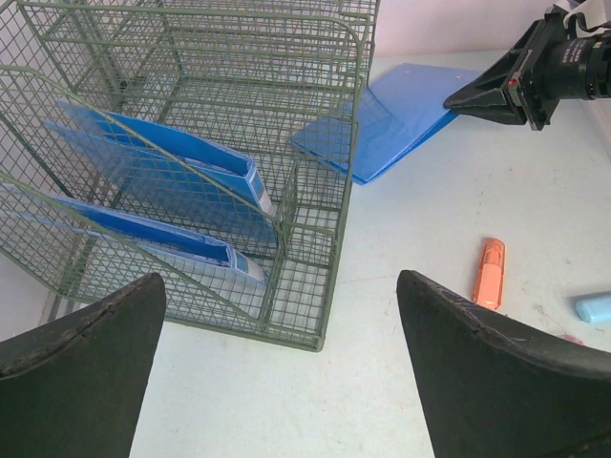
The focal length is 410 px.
Prompt: How far off is the spot at pixel <179, 323> from whoever took this picture, in mm?
Response: 438mm

Prompt: Determine whether the spot at pixel <475, 419> or the spot at pixel <270, 437> is closer to the camera.
Response: the spot at pixel <475, 419>

Prompt: At what distance from the camera does the spot at pixel <523, 58> appear, in mm?
Response: 425mm

Prompt: From this vantage point, how far off is the spot at pixel <181, 438>, in mm?
Response: 379mm

Prompt: The spot at pixel <37, 382> and the spot at pixel <121, 427>: which is further from the camera?
Response: the spot at pixel <121, 427>

Prompt: Distance of the spot at pixel <121, 427> relative to the spot at pixel <475, 419>, in mm?
Response: 90mm

Prompt: How far is the spot at pixel <270, 437> located from the spot at pixel <523, 58>, in mm?
Response: 448mm

